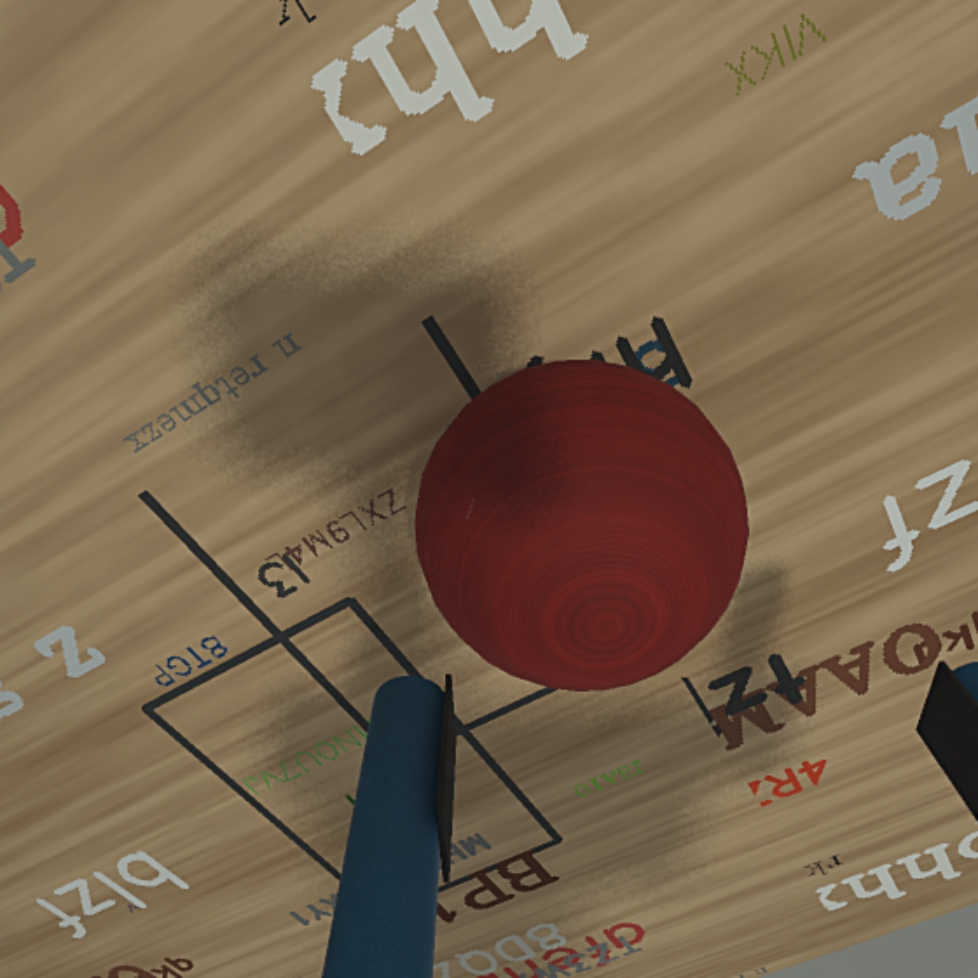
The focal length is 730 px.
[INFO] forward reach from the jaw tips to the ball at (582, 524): 1.2 cm
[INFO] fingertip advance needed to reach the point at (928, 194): 7.7 cm
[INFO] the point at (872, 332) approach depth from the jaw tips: 7.7 cm
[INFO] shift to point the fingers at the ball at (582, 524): 1.8 cm to the left / 2.6 cm up
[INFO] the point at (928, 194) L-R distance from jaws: 6.0 cm to the right
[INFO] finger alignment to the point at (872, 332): 5.6 cm to the right / 3.9 cm up
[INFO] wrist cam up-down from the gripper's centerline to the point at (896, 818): 13.3 cm down
